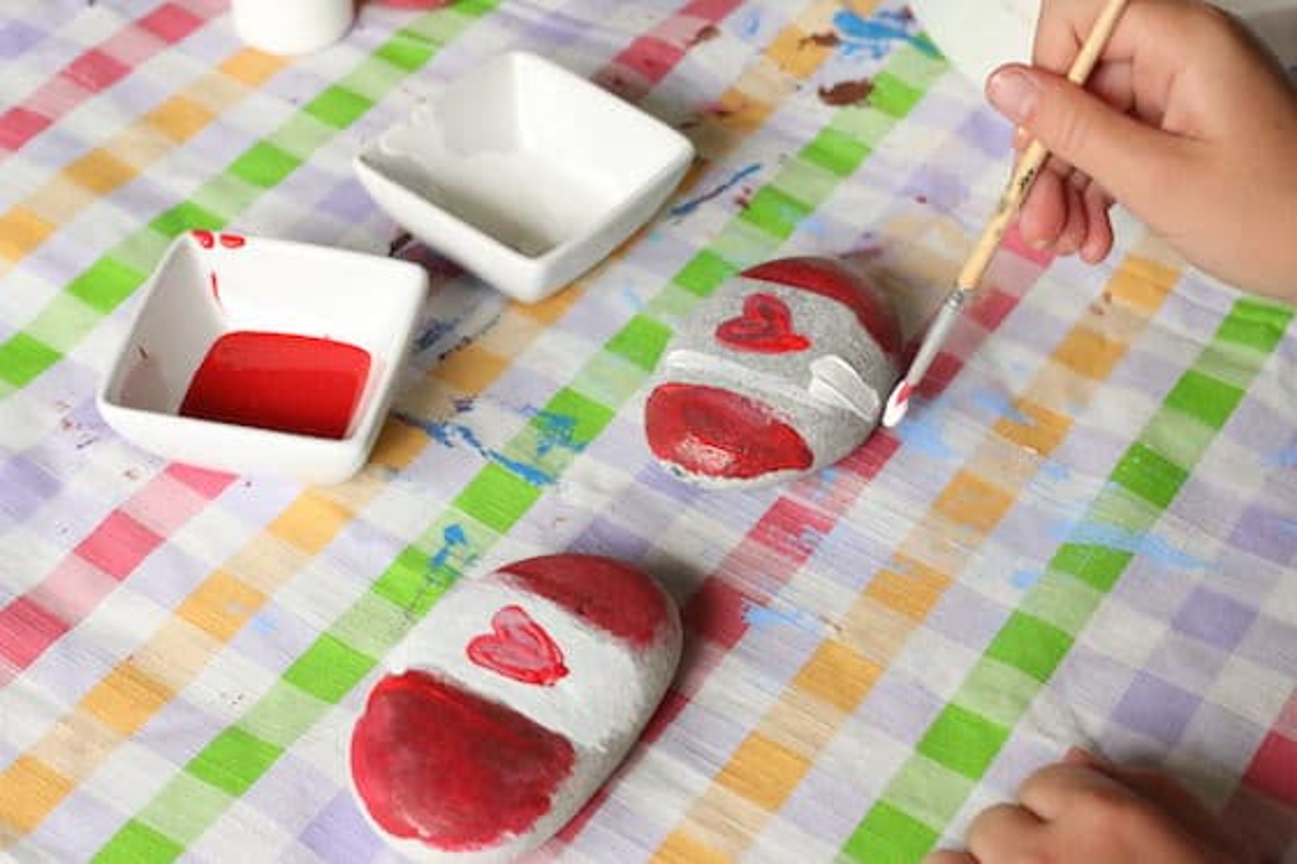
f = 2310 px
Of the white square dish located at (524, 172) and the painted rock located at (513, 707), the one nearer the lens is the painted rock.
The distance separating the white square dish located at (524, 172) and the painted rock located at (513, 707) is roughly 0.218m.
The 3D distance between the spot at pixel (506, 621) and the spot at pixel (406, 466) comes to 0.081m.
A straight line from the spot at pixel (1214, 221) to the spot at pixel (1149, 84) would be 0.047m long.
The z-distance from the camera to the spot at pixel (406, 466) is 0.628m.
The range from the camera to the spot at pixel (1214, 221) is 0.590m.
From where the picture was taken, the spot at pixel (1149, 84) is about 0.615m away.
